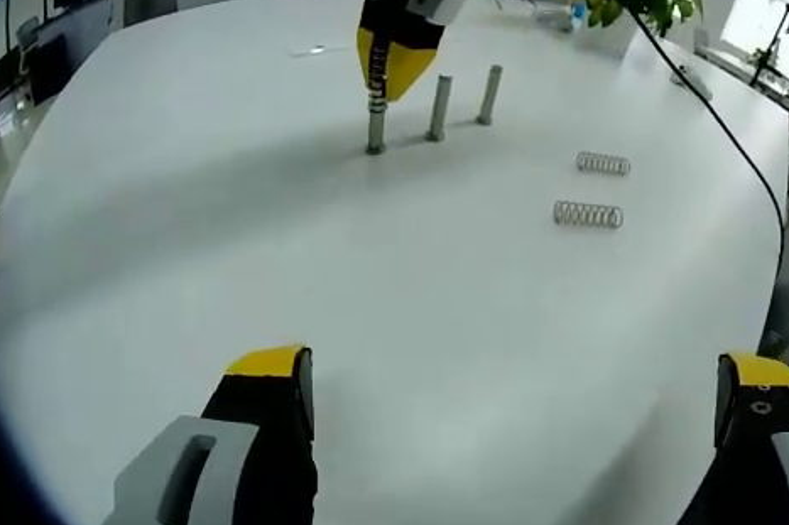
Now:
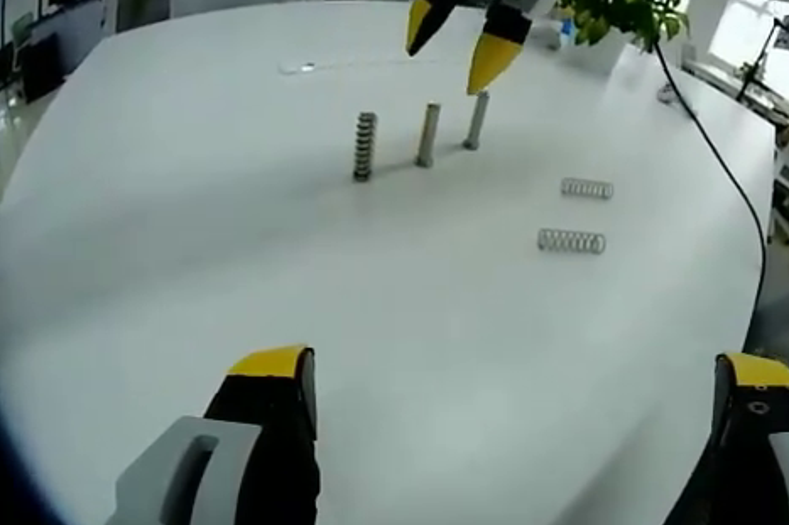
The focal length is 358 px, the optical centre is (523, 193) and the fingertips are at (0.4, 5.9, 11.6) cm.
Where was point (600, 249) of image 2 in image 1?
[617, 222]
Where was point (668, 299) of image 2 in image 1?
[687, 276]
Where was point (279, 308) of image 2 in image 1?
[283, 287]
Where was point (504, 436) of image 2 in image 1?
[514, 420]
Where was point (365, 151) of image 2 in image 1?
[376, 124]
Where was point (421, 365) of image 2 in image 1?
[429, 343]
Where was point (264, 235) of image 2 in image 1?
[270, 213]
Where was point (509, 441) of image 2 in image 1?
[519, 426]
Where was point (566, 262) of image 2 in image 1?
[583, 237]
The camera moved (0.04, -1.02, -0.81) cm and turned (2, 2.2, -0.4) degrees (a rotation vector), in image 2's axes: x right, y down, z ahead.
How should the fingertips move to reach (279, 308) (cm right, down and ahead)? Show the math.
In image 1: (283, 287)
Lens distortion: too large to triangulate
Depth by eye ≈ 15.6 cm
Right of the camera ≈ -13.4 cm
Down from the camera ≈ 6.3 cm
Offset = (right, down, depth) − fingertips = (-13.4, 6.3, 15.6) − (0.4, 5.9, 11.6) = (-13.8, 0.4, 4.0) cm
Between the fingers? no
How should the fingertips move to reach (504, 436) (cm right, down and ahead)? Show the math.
In image 1: (514, 420)
Lens distortion: too large to triangulate
Depth by eye ≈ 14.3 cm
Right of the camera ≈ -0.9 cm
Down from the camera ≈ 11.7 cm
Offset = (right, down, depth) − fingertips = (-0.9, 11.7, 14.3) − (0.4, 5.9, 11.6) = (-1.3, 5.8, 2.7) cm
Between the fingers? no
